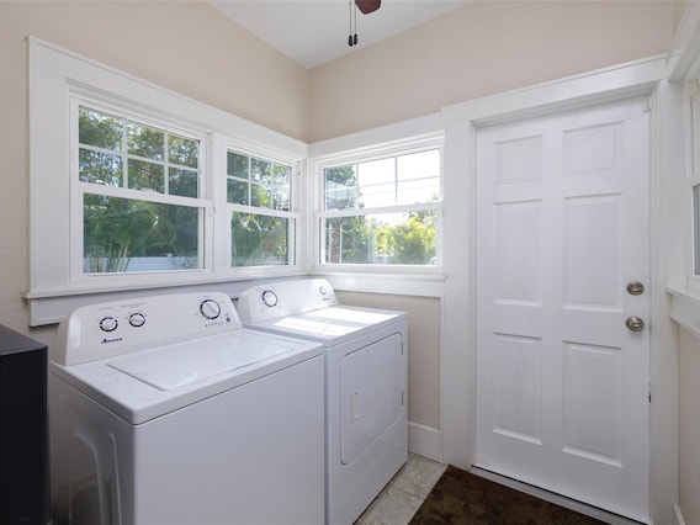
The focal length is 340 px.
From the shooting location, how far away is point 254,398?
45.7 inches

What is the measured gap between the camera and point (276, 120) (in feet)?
8.21

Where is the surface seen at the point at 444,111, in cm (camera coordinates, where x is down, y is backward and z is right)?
(-92, -204, 58)

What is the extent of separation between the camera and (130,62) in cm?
172

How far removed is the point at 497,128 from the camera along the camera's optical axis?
1.97m

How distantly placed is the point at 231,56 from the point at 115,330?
179 cm

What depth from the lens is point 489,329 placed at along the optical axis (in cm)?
200

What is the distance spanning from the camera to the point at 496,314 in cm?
198

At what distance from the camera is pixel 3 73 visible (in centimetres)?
138

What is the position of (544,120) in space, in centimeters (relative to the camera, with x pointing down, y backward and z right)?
(-78, -182, 107)

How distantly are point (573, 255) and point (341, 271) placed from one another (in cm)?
151

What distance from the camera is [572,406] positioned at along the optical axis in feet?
5.77

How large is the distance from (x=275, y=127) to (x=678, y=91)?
226 centimetres

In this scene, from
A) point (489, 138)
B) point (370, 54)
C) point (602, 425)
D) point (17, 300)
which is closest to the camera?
point (17, 300)

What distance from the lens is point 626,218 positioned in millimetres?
1612

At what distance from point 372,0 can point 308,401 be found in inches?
62.7

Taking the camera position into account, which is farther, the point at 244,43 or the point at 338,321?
the point at 244,43

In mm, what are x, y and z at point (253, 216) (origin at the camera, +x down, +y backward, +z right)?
(-323, -2404, -671)

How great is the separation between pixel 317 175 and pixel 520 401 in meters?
2.13

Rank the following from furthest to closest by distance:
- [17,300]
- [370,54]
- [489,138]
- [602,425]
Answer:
[370,54]
[489,138]
[602,425]
[17,300]

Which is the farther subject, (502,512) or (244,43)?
(244,43)

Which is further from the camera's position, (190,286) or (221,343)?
(190,286)

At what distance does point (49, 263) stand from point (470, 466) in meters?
2.38
